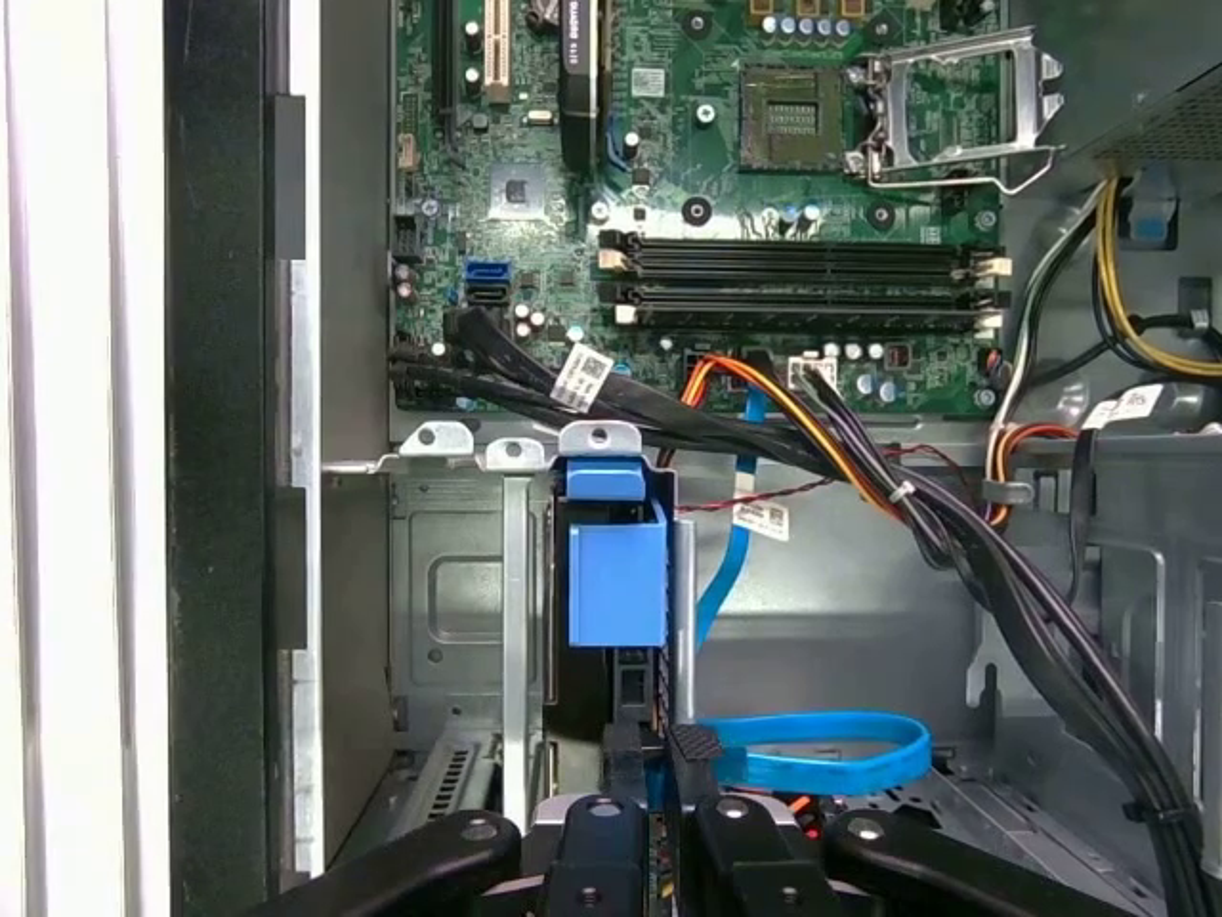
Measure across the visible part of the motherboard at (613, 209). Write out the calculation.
Actual span ≈ 24.5 cm
Endpoints: (394, 209), (999, 209)
Span in pixels = 999 - 394 = 605 px
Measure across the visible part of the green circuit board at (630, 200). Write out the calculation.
Actual span ≈ 24.5 cm
Endpoints: (394, 195), (999, 209)
Span in pixels = √((999 - 394)² + (209 - 195)²) = 605 px
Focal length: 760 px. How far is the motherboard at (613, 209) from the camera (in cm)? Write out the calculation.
Distance = focal length · actual span / span in pixels = 760 · 24.5 / 605 = 30.8 cm
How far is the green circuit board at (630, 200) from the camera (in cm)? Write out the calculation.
Distance = focal length · actual span / span in pixels = 760 · 24.5 / 605 = 30.8 cm
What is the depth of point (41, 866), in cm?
31.5
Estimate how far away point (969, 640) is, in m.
0.328
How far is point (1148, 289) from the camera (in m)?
0.322
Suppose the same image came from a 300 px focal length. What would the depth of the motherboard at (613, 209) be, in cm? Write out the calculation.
Distance = focal length · actual span / span in pixels = 300 · 24.5 / 605 = 12.1 cm
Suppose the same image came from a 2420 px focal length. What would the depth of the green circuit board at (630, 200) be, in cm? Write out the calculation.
Distance = focal length · actual span / span in pixels = 2420 · 24.5 / 605 = 98.0 cm
